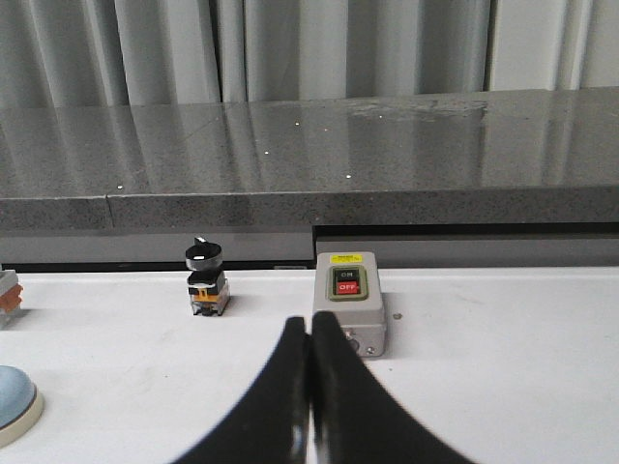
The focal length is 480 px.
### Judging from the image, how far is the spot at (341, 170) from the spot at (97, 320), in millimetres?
roughly 308 millimeters

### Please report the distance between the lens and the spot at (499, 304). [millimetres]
roughly 457 millimeters

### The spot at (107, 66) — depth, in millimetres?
roughly 1090 millimeters

